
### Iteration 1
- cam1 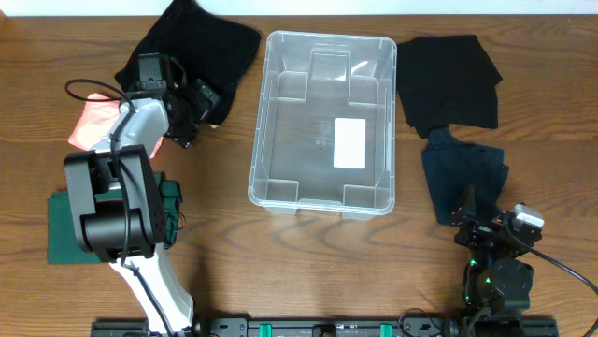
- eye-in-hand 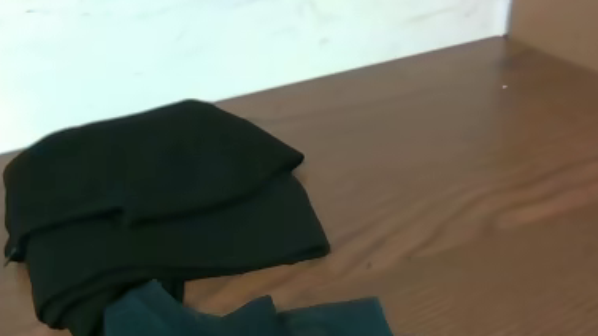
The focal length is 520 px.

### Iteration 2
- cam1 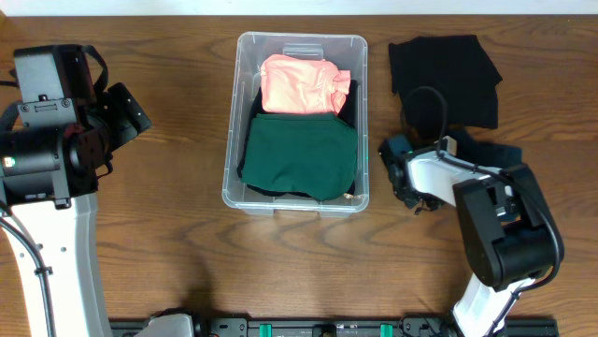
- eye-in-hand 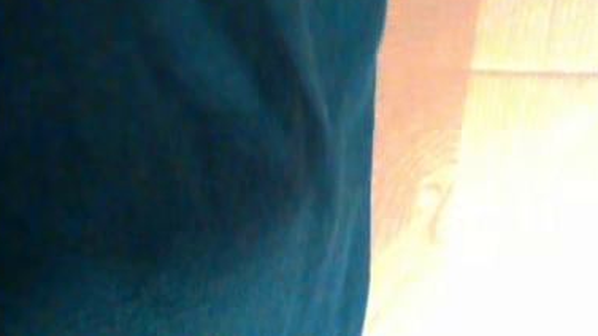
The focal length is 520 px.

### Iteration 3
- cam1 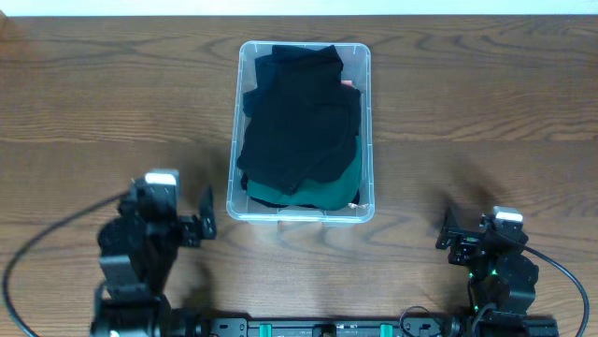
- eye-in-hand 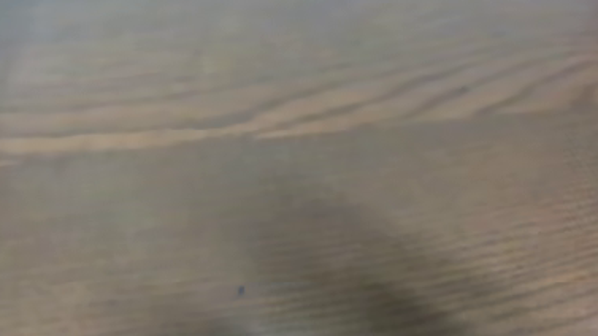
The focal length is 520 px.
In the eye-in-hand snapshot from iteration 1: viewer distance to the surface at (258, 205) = 38.3 cm
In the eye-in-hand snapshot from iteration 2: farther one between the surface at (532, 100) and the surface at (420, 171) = the surface at (532, 100)
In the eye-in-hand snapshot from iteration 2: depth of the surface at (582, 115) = 49.1 cm
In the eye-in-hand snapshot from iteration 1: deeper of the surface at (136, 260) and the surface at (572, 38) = the surface at (572, 38)
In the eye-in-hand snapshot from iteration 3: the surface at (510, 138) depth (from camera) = 32.8 cm
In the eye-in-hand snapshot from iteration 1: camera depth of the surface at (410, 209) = 39.1 cm
